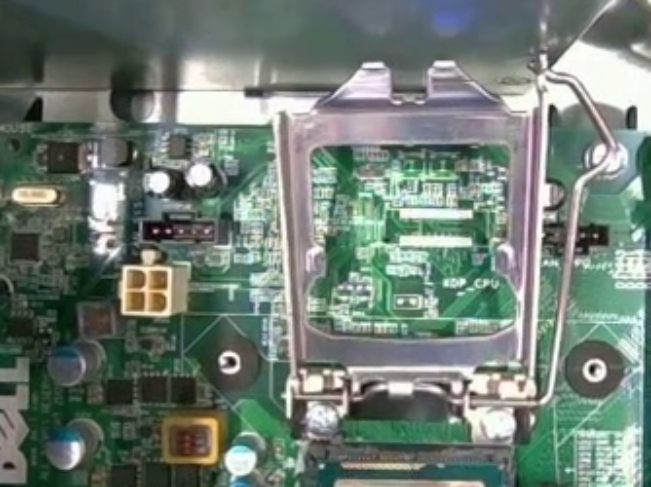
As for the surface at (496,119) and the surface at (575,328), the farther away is the surface at (575,328).
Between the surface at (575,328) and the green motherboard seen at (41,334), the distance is 111 mm.
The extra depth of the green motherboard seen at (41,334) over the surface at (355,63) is 26 mm.
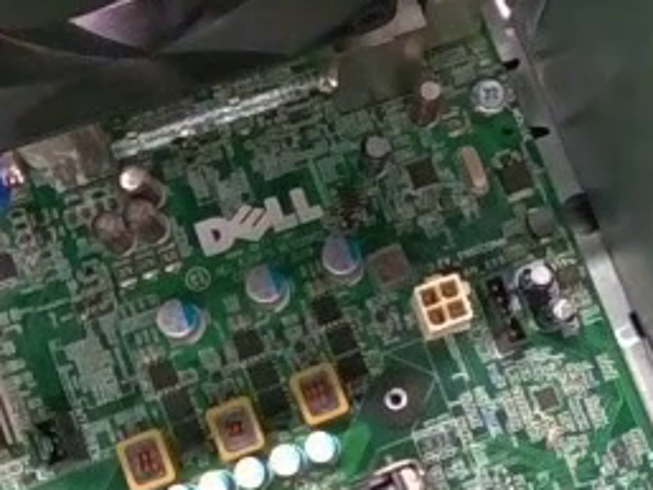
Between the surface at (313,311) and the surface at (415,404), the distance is 30 mm.
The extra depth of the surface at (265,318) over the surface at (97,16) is 51 mm.
